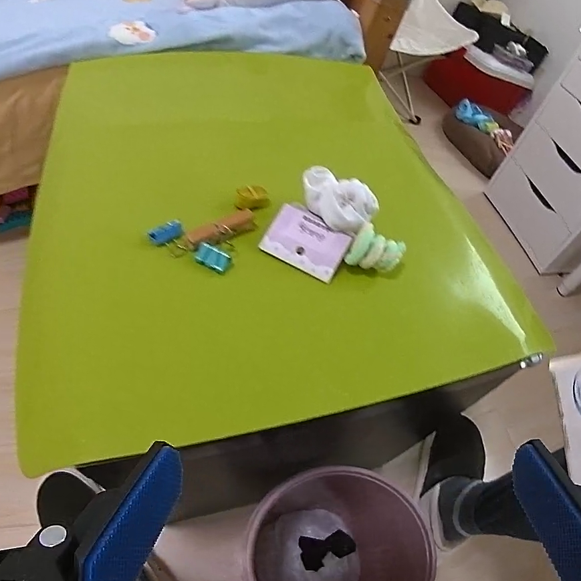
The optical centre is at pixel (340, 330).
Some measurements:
Prompt: Tell me the x, y and z of the green coil as seen from the camera, in millimetres, with x forward, y right, z up.
Response: (328, 24, 71)

Prompt: Taking the camera as the origin, where is the purple card? Express it as x, y, z in millimetres along x forward, y right, z up.
Response: (325, -36, 76)

Prompt: Determine the vector, in millimetres, from the camera's origin to the white sock wad, with components along x forward, y right, z up.
Response: (324, -6, 113)

